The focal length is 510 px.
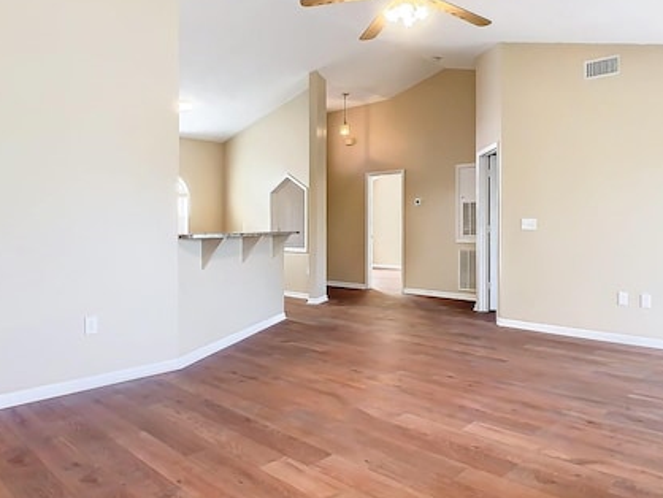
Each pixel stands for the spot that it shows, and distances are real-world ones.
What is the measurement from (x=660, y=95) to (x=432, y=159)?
3.66 metres

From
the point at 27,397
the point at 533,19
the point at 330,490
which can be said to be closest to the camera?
the point at 330,490

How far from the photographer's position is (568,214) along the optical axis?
4988 mm

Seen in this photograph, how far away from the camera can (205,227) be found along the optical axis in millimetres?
10113

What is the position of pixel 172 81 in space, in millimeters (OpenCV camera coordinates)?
(-1172, -1246, 3845)

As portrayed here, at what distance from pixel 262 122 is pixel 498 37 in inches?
181

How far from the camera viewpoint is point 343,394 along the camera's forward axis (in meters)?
3.42

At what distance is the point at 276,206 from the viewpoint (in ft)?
28.2

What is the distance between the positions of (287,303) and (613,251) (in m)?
4.26

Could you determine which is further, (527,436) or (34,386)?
(34,386)

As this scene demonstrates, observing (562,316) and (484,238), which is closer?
(562,316)

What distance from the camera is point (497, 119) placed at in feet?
18.2

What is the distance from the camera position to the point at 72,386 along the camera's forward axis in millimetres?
3476

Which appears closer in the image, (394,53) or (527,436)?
(527,436)

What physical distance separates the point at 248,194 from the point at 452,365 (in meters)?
6.05

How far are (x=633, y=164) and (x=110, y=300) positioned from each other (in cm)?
458

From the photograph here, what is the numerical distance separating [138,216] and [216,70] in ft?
11.6

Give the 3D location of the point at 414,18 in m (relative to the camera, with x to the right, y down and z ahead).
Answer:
(0.52, -1.43, 3.07)

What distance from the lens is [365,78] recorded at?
24.3 ft

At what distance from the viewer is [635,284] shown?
4.61 m

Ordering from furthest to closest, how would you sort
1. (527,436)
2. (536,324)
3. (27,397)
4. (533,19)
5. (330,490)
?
(536,324) > (533,19) > (27,397) > (527,436) > (330,490)

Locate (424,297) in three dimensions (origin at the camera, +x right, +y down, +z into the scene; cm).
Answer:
(145, 74, 780)

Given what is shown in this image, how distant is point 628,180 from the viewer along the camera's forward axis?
460cm
